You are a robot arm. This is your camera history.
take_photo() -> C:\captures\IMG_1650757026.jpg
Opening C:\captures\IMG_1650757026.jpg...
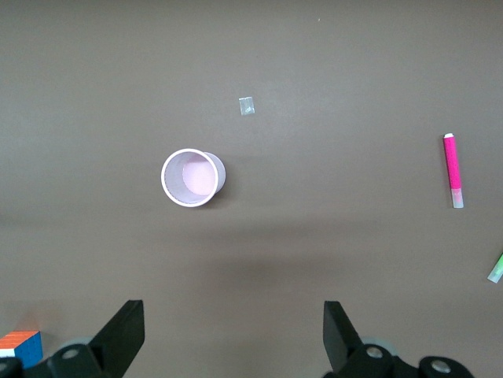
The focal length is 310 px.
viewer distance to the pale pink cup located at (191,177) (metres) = 0.544
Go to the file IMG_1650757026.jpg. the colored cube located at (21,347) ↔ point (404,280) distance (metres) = 0.743
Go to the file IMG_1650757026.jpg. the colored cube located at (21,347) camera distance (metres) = 0.583
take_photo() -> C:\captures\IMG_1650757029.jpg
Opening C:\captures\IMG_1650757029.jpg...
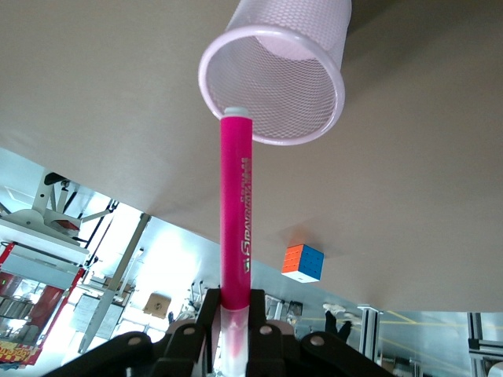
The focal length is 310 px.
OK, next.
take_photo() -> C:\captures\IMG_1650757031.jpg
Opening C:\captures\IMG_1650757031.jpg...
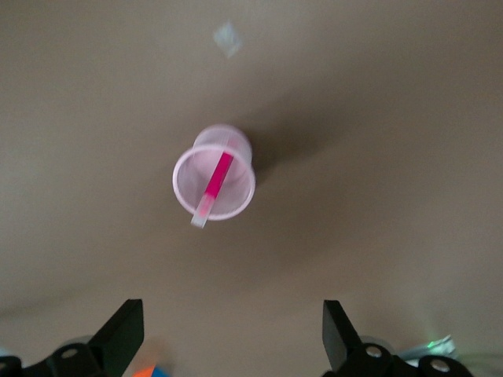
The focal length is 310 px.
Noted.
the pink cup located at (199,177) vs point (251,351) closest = pink cup located at (199,177)
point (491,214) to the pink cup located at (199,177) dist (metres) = 0.437
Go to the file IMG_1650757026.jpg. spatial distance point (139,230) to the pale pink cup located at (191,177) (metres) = 0.152
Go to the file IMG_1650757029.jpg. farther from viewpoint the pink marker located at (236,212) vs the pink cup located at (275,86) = pink cup
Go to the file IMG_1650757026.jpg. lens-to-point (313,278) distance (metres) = 0.576
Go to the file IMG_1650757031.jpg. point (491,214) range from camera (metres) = 0.455
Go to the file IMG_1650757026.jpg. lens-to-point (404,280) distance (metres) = 0.565
